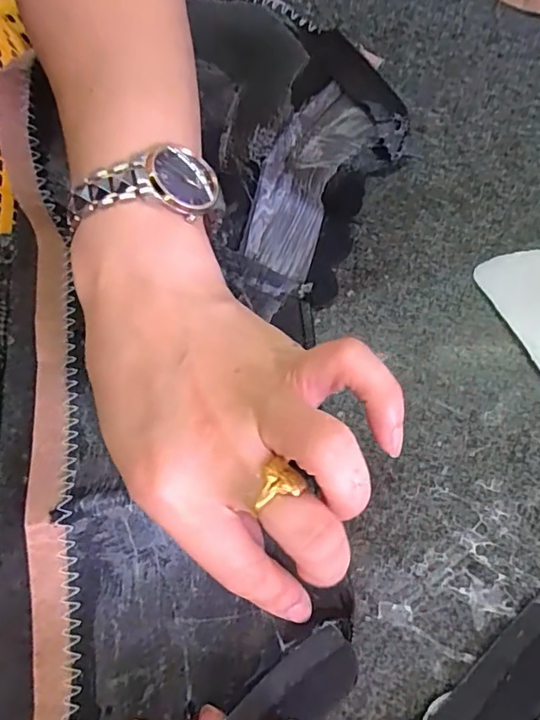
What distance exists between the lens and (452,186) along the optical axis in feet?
0.870

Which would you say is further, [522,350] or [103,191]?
[522,350]

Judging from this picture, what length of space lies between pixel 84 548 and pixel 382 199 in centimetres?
21.2

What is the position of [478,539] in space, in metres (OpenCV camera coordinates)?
(0.087, 0.074, 0.204)

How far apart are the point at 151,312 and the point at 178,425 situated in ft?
0.138

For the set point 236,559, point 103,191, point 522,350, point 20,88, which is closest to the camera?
point 236,559

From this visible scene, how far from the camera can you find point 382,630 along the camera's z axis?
0.196m

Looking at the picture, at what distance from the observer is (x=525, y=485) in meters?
0.208

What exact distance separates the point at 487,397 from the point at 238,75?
211 mm

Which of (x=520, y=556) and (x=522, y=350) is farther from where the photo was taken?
(x=522, y=350)

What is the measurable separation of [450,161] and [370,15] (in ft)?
0.367

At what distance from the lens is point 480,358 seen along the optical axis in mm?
231

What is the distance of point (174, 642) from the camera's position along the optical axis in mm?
201

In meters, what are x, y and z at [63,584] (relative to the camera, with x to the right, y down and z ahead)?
(-0.081, 0.091, 0.210)

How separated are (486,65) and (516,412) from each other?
0.199 m

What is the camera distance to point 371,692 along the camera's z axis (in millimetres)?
189

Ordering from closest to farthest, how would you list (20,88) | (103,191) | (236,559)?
(236,559)
(103,191)
(20,88)

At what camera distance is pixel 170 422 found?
0.540 feet

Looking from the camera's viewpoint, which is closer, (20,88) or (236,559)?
(236,559)

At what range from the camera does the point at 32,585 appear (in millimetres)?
211

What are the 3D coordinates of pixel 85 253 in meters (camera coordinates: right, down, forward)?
(-0.066, -0.037, 0.199)

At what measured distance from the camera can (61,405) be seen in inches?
9.43

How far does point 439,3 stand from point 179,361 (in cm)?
28.2
